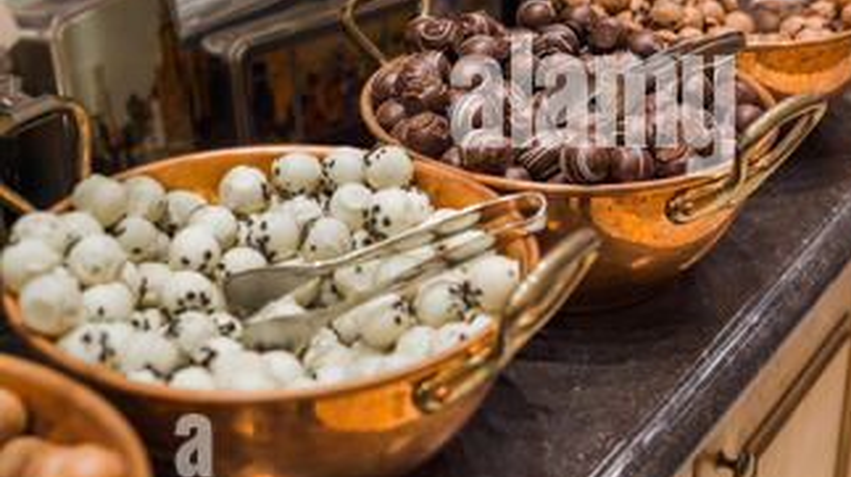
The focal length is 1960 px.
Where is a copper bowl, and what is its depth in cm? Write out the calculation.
Pixel: (644, 206)
Opposite edges: (375, 138), (739, 206)
Apparent size = sqrt((739 - 375)^2 + (206 - 138)^2) = 370 px
Real size: about 23.5 cm
Depth = focal length * real size / apparent size = 1960 * 23.5 / 370 = 124.5 cm
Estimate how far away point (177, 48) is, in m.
1.425
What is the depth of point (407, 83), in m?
1.331
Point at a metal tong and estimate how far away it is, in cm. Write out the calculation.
Pixel: (425, 235)
Opposite edges: (241, 314), (546, 204)
Apparent size = sqrt((546 - 241)^2 + (314 - 204)^2) = 324 px
Real size: about 19.0 cm
Depth = focal length * real size / apparent size = 1960 * 19.0 / 324 = 114.9 cm
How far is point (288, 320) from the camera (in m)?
1.096
